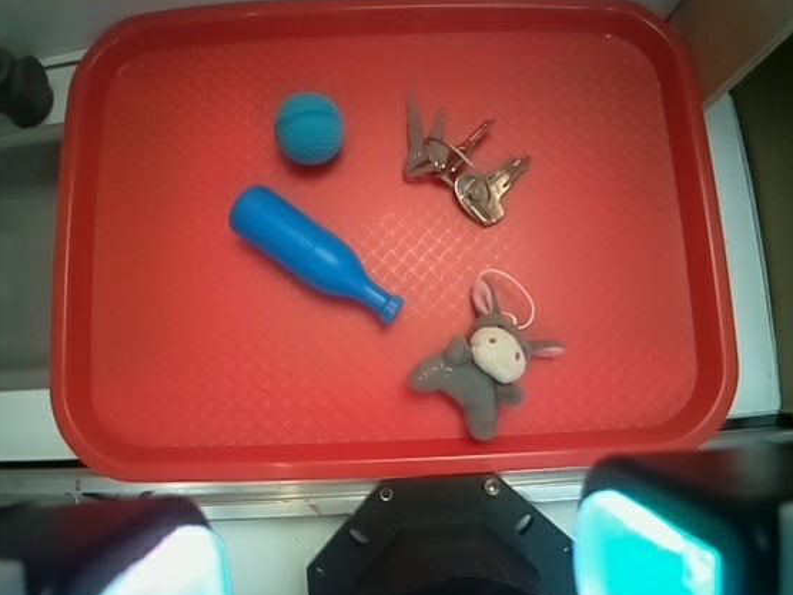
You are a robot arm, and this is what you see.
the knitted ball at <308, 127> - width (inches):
1.5
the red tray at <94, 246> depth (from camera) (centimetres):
28.2
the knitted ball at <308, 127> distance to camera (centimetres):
25.3
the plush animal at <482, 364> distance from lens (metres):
0.238
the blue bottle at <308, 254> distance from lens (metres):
0.254
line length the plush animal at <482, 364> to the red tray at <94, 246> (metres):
0.247
